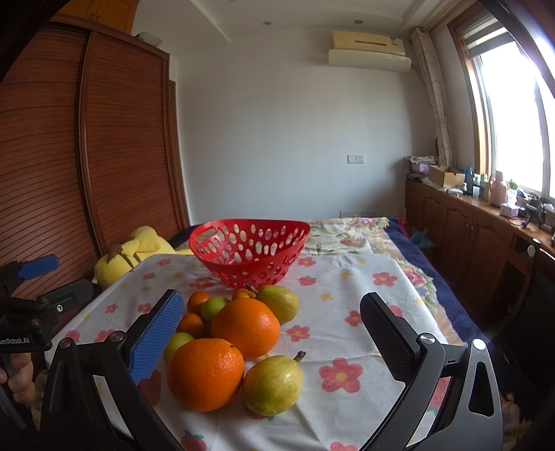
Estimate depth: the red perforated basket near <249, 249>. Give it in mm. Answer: 510 millimetres
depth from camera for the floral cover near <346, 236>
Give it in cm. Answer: 125.8 centimetres
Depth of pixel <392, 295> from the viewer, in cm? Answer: 32.7 centimetres
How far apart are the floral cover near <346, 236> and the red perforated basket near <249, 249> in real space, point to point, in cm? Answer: 90.4 centimetres
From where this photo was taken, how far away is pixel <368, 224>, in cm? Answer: 135.1 centimetres
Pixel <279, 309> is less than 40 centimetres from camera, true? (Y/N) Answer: Y
